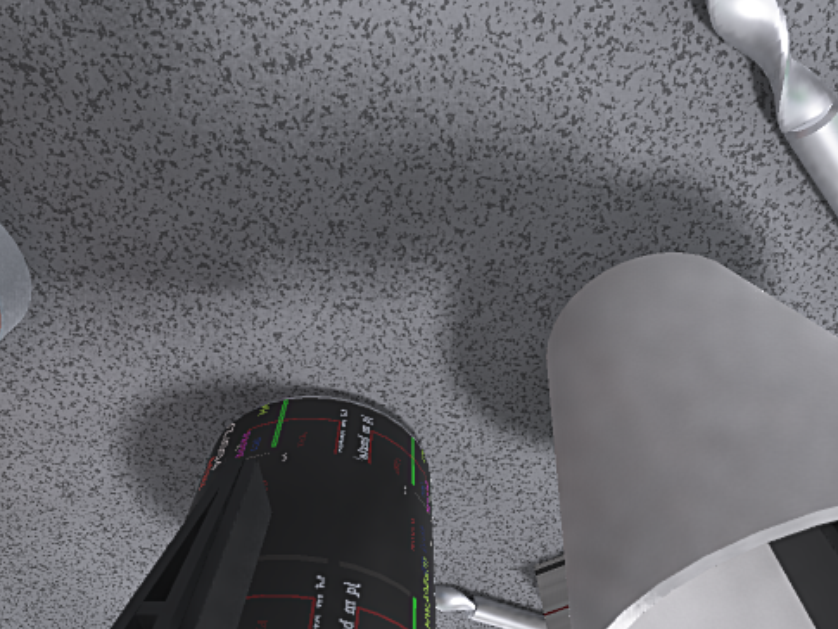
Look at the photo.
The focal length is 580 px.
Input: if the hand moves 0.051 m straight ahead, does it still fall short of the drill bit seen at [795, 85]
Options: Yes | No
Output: Yes
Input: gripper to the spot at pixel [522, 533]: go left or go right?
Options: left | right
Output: right
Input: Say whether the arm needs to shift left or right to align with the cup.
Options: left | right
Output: right
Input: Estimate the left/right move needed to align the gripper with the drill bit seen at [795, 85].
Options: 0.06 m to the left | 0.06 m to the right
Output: 0.06 m to the right
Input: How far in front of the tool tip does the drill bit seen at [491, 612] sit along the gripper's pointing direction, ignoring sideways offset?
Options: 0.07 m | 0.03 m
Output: 0.07 m
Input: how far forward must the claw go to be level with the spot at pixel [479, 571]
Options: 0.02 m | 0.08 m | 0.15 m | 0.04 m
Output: 0.08 m
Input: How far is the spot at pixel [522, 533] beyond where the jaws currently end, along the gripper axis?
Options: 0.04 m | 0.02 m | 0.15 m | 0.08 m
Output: 0.08 m
